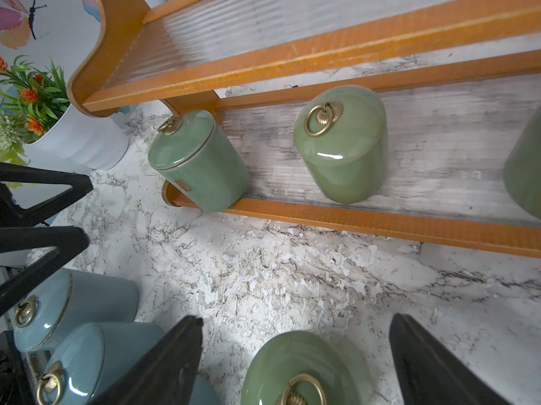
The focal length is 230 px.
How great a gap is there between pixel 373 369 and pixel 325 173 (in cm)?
15.4

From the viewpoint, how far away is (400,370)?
84 millimetres

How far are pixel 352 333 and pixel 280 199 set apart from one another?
0.151 meters

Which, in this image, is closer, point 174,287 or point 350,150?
point 350,150

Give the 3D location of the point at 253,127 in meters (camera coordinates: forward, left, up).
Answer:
(0.352, 0.024, 0.108)

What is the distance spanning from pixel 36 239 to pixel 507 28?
0.247 meters

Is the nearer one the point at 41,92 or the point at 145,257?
the point at 145,257

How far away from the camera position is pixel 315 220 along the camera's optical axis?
227mm

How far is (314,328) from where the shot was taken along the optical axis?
0.691 ft

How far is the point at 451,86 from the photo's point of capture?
23.5 cm

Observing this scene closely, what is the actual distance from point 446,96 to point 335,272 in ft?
0.714

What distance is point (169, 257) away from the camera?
0.333m

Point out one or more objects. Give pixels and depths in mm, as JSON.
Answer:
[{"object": "shelf", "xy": [384, 224], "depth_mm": 195}, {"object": "sage canister", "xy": [301, 365], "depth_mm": 120}]

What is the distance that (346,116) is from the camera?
0.529 ft

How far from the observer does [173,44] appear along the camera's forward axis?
9.02 inches

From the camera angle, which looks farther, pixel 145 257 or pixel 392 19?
pixel 145 257

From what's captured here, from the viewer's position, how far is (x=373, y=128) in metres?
0.158

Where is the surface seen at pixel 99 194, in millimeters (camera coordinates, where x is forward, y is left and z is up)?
(496, 346, 16)
